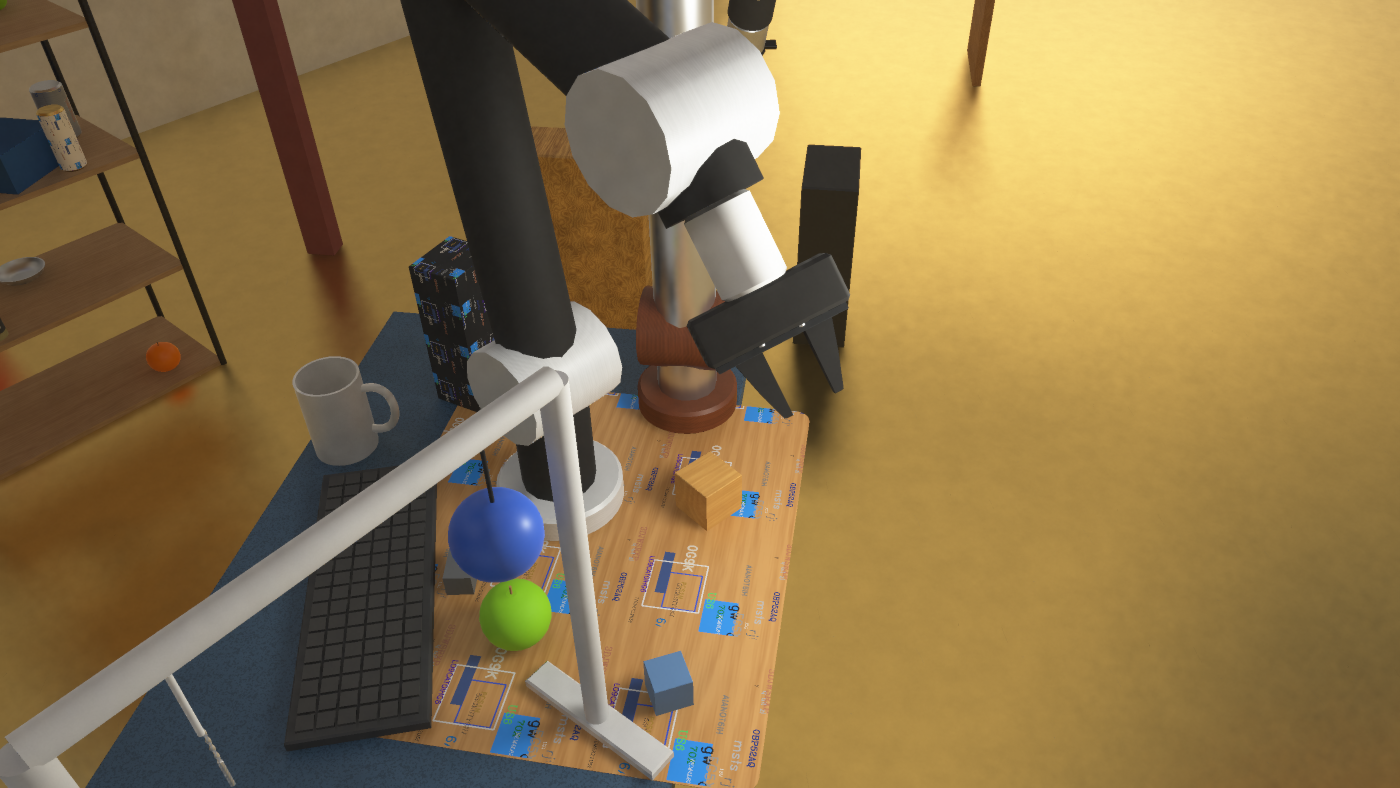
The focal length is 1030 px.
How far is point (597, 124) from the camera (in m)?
0.737
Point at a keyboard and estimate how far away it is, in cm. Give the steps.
Position in the image: (367, 627)
Opposite edges: (303, 616), (433, 619)
Apparent size = √((433 - 303)² + (619 - 616)²) = 130 px
Physical size ≈ 13.3 cm
Depth = focal length · physical size / apparent size = 1030 · 13.3 / 130 = 105.4 cm
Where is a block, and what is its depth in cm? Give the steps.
Position in the image: (668, 683)
Opposite edges: (660, 656), (676, 709)
Apparent size = √((676 - 660)² + (709 - 656)²) = 55 px
Physical size ≈ 5.1 cm
Depth = focal length · physical size / apparent size = 1030 · 5.1 / 55 = 95.5 cm
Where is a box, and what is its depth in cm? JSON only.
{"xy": [451, 317], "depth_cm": 121.9}
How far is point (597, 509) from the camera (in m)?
1.129
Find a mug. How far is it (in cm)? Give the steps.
Position in the image: (340, 411)
Opposite edges: (332, 356), (366, 456)
Apparent size = √((366 - 332)² + (456 - 356)²) = 106 px
Physical size ≈ 12.7 cm
Depth = focal length · physical size / apparent size = 1030 · 12.7 / 106 = 123.4 cm
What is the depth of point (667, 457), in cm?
123.9
